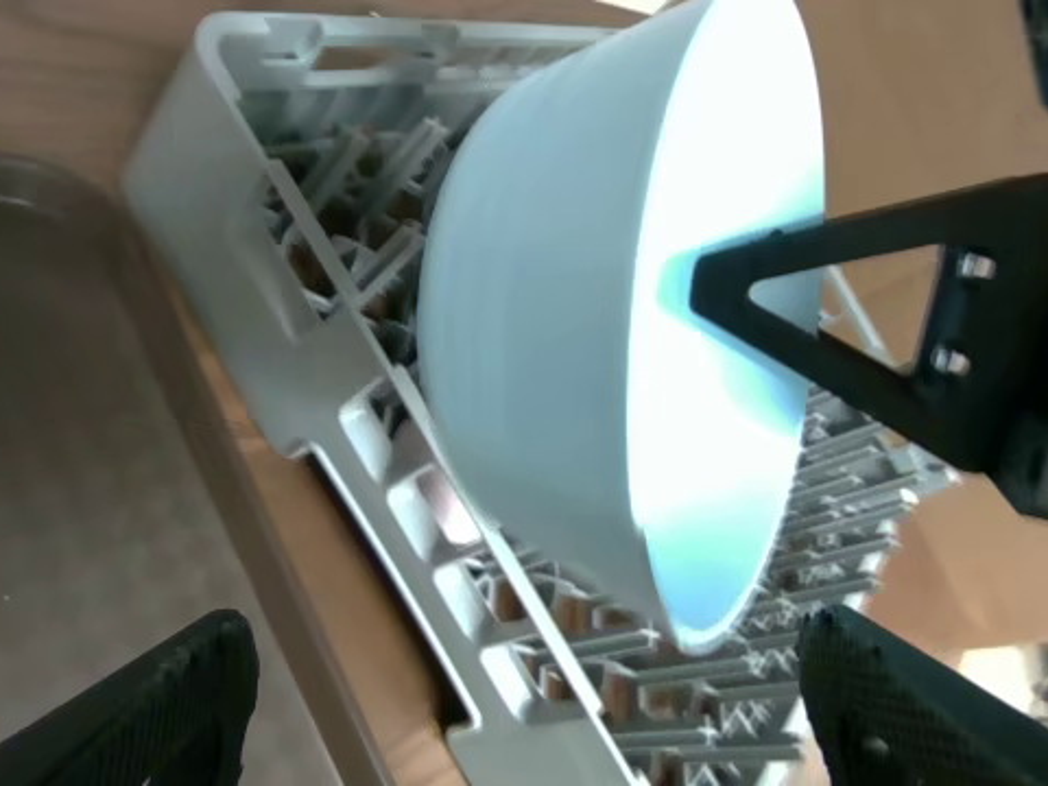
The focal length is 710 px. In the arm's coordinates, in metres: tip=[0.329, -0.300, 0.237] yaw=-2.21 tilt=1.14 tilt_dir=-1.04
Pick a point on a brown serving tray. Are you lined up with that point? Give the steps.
Brown serving tray: at (49, 522)
Going straight down, the gripper lands at: (97, 742)
Error right in the image: about -0.038 m
Error up in the image: about 0.074 m
Image right, in the arm's axes = (cos(yaw), sin(yaw)) = (cos(-2.21), sin(-2.21)) = (-0.597, -0.803)
Image up, in the arm's axes = (-sin(yaw), cos(yaw)) = (0.803, -0.597)
Move = error right * image right + error up * image up = -0.038 * (-0.597, -0.803) + 0.074 * (0.803, -0.597) = (0.082, -0.014) m
New position = tip + move = (0.329, -0.300) + (0.082, -0.014) = (0.411, -0.314) m
Length of the move = sqrt(0.082^2 + (-0.014)^2) = 0.083 m
Lined up (within 0.02 m)? 0.083 >= 0.02, so no
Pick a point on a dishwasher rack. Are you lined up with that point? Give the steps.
Dishwasher rack: at (319, 108)
Going straight down, the gripper lands at: (97, 742)
Error right in the image: about 0.008 m
Error up in the image: about 0.303 m
Image right, in the arm's axes = (cos(yaw), sin(yaw)) = (cos(-2.21), sin(-2.21)) = (-0.597, -0.803)
Image up, in the arm's axes = (-sin(yaw), cos(yaw)) = (0.803, -0.597)
Move = error right * image right + error up * image up = 0.008 * (-0.597, -0.803) + 0.303 * (0.803, -0.597) = (0.239, -0.187) m
New position = tip + move = (0.329, -0.300) + (0.239, -0.187) = (0.568, -0.487) m
Length of the move = sqrt(0.239^2 + (-0.187)^2) = 0.303 m
Lined up (within 0.02 m)? 0.303 >= 0.02, so no
